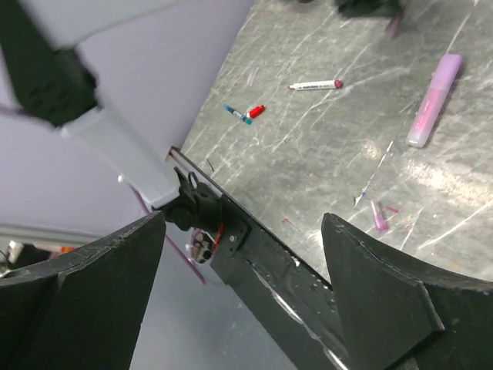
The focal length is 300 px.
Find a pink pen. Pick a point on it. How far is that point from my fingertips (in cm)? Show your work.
Where the fingertips would meet: pixel (241, 221), depth ≈ 14.9 cm
Pink pen: pixel (451, 62), depth ≈ 36.3 cm
Ahead = object depth - fingertip depth = 36.3 - 14.9 = 21.4 cm
Right of the fingertips ≈ 24.7 cm
Down from the fingertips ≈ -16.6 cm
Straight-line distance = sqrt(ahead^2 + right^2 + down^2) = sqrt(21.4^2 + 24.7^2 + (-16.6)^2) = 36.7 cm
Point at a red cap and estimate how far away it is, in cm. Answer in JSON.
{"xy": [257, 111], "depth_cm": 60.7}
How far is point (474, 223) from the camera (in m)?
0.321
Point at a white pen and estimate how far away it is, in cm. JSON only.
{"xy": [334, 84], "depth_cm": 48.8}
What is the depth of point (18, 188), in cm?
64.9
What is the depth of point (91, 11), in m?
0.272
